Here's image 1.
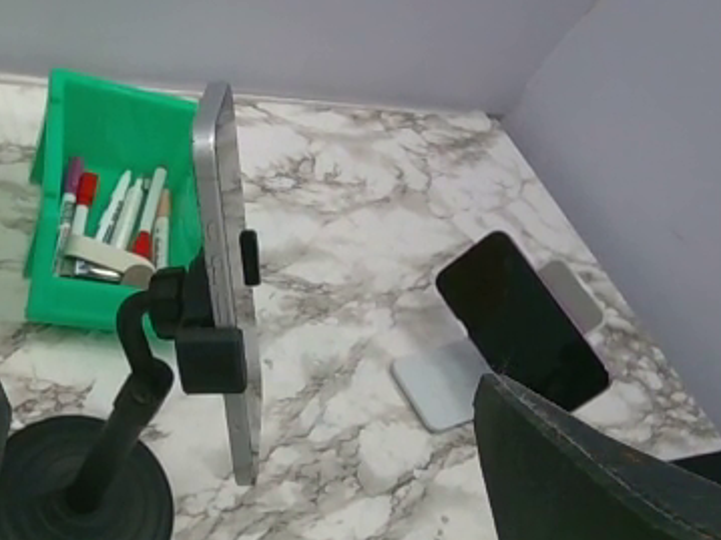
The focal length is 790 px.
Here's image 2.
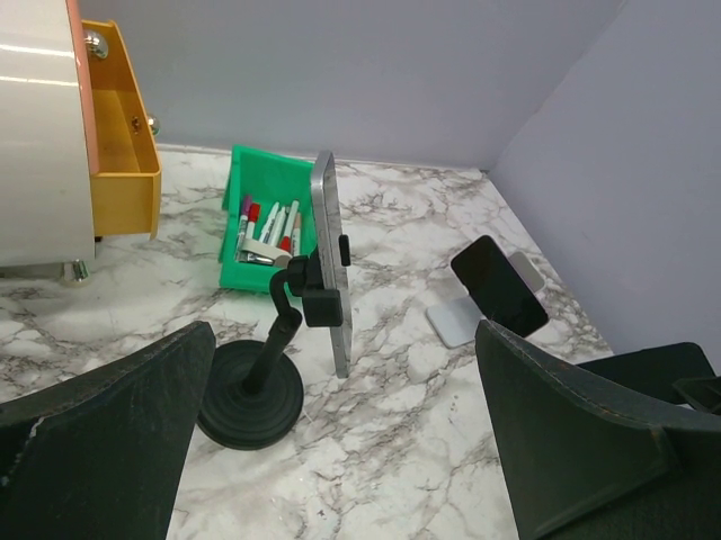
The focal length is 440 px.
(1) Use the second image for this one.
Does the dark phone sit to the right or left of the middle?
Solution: right
